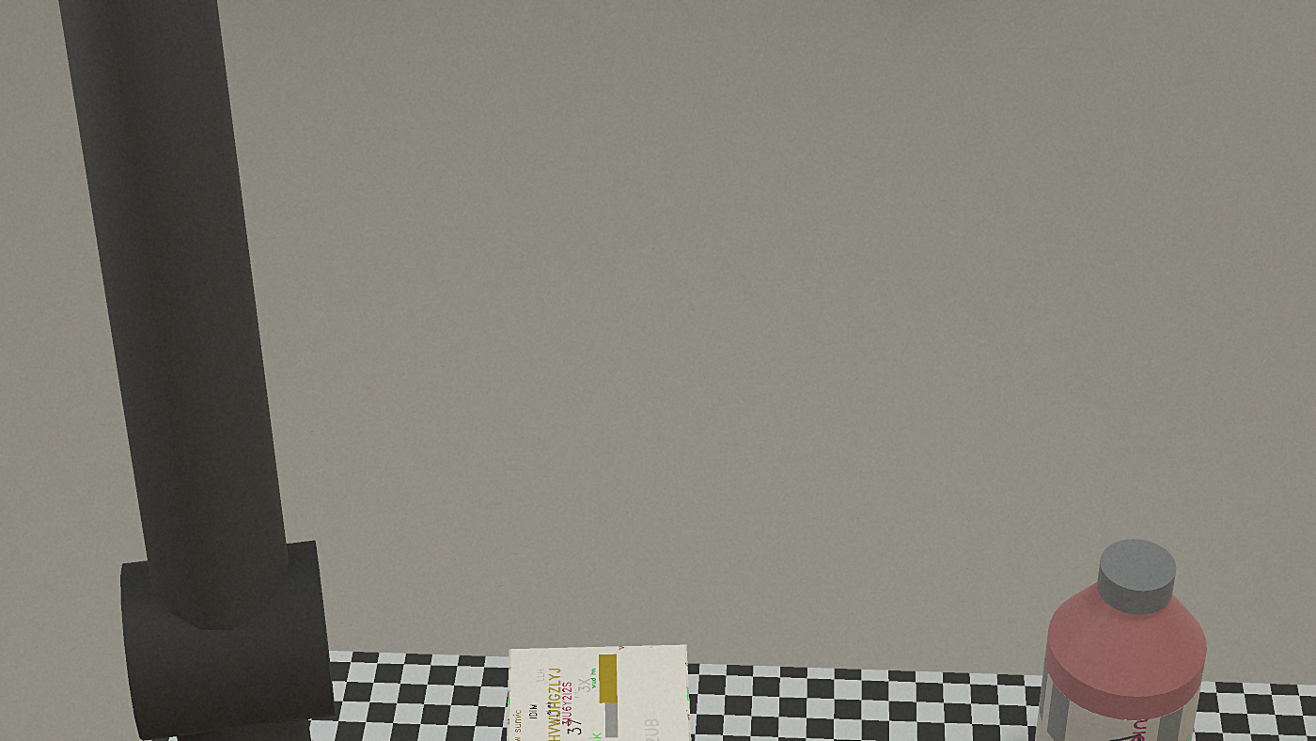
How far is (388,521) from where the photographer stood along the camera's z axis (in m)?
2.258

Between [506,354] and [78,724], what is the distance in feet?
1.840

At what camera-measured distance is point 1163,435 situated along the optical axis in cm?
233.7

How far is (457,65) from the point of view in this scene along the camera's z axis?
282.1 cm

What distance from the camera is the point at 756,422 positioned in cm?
235.6

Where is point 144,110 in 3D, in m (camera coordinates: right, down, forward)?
(-0.163, -0.082, 0.832)

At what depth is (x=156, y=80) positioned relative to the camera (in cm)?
82.8

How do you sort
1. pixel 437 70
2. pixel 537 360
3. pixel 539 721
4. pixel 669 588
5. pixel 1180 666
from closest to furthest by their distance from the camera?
pixel 539 721 → pixel 1180 666 → pixel 669 588 → pixel 537 360 → pixel 437 70

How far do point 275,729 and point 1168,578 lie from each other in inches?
13.91

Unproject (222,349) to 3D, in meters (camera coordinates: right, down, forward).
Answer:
(-0.146, -0.007, 0.880)

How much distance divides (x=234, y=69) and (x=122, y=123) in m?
2.020

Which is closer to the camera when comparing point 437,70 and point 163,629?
point 163,629

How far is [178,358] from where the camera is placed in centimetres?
87.6

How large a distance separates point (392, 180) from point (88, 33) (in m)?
1.837

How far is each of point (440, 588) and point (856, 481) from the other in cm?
37.8

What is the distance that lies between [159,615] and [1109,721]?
0.384 metres

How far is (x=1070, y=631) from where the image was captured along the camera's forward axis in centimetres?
106.2

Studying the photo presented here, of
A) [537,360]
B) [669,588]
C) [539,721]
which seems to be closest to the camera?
[539,721]

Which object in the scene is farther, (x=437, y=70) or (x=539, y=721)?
(x=437, y=70)

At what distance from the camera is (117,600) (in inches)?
86.06

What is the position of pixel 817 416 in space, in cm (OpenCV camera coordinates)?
(14.3, 4.1, 236.2)

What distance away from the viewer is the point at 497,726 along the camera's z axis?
3.830ft
